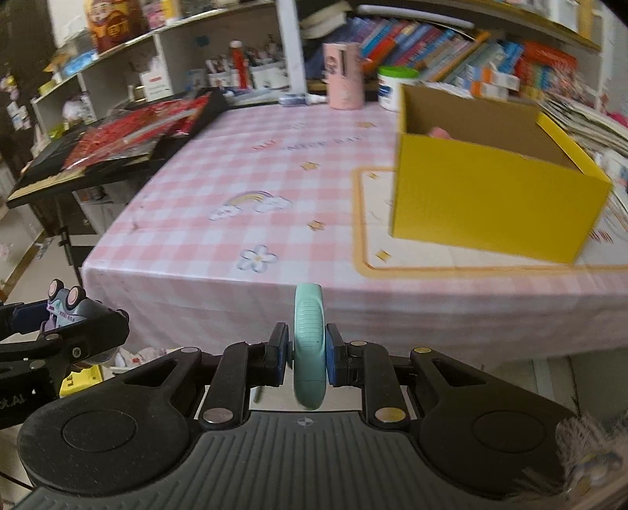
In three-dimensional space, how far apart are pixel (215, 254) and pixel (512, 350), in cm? 38.9cm
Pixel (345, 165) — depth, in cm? Estimated at 41.9cm.
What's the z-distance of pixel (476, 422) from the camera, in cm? Roughly 4.9cm.
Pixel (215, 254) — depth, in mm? Depth: 317mm.
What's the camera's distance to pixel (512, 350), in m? Looks like 0.294m.
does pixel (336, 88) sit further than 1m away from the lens No.
